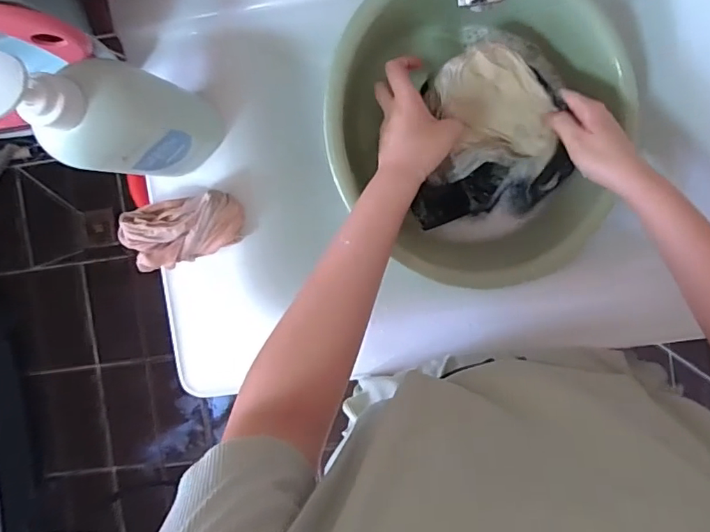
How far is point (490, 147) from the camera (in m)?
0.462
